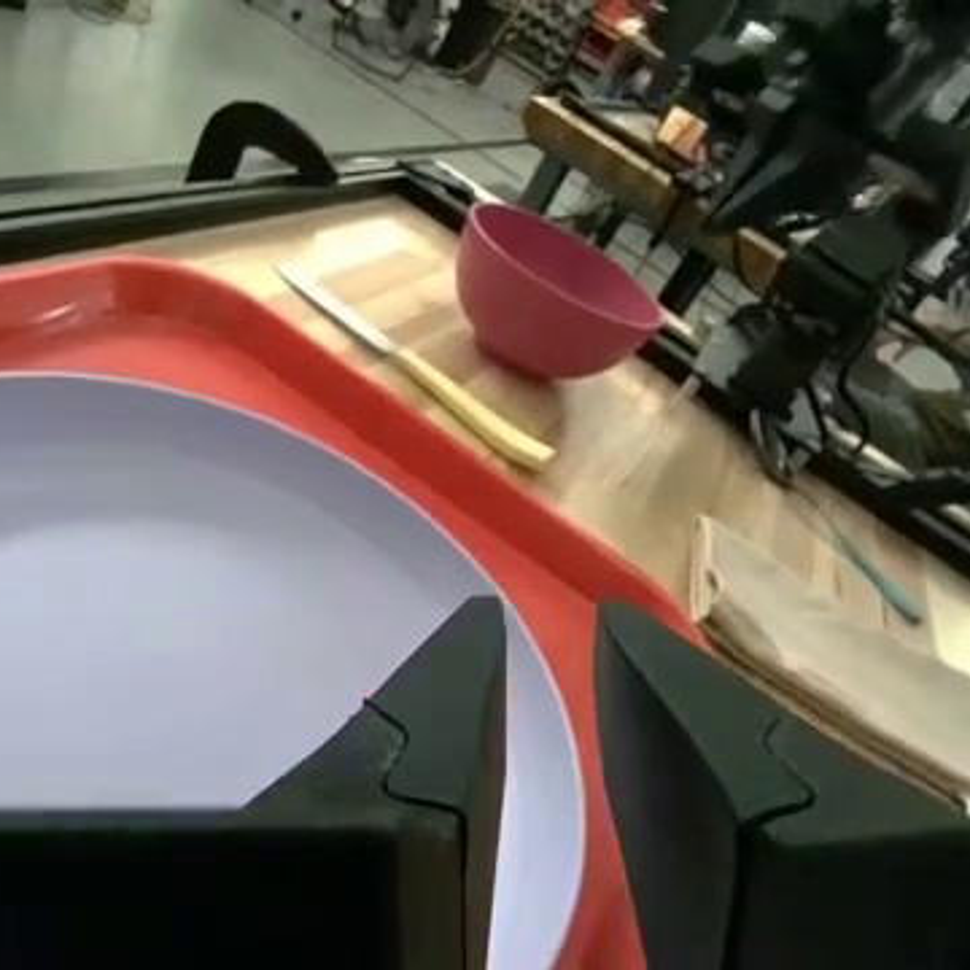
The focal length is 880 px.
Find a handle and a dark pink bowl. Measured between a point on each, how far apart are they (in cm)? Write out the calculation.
Handle: at (507, 440), depth ≈ 49.3 cm
Dark pink bowl: at (561, 311), depth ≈ 53.4 cm
Gap across the image ≈ 8.8 cm
Depth gap = 53.4 - 49.3 = 4.1 cm
Total distance = sqrt(gap across the image^2 + depth gap^2) = sqrt(8.8^2 + 4.1^2) = 9.7 cm
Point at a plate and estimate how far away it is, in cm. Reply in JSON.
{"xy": [28, 591], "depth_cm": 26.8}
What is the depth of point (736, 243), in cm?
165.1
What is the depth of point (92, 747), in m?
0.241
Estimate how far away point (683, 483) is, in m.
0.591
